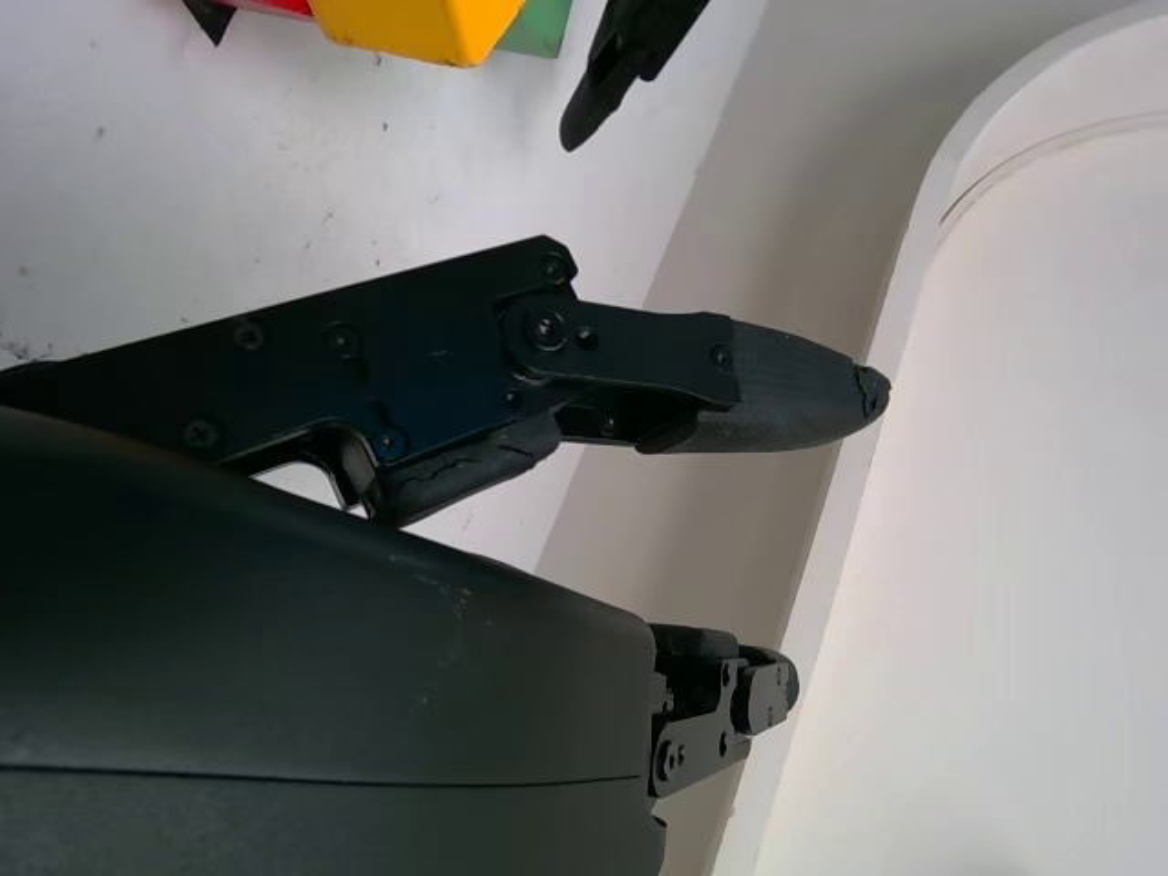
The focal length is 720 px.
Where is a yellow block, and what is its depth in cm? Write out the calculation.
Position in the image: (411, 28)
Endpoints: (323, 33), (504, 33)
Apparent size = 504 - 323 = 181 px
True size ~ 4.8 cm
Depth = focal length * true size / apparent size = 720 * 4.8 / 181 = 19.1 cm
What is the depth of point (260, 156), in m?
0.23
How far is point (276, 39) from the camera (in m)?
0.23
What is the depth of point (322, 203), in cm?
26.7
